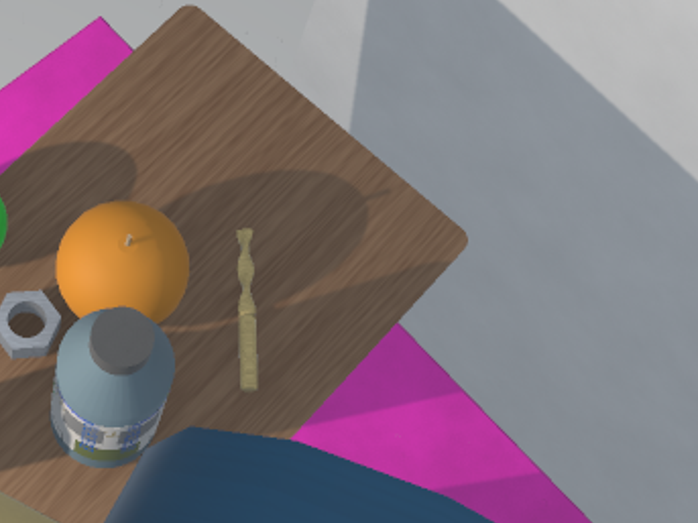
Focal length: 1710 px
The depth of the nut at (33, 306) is 91.0 centimetres.
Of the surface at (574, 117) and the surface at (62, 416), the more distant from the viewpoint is the surface at (574, 117).
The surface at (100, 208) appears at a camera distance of 89.2 centimetres.
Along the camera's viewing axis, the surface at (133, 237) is 87.8 centimetres out.
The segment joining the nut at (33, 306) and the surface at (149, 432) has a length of 10.2 centimetres.
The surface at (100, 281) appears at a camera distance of 87.2 centimetres.
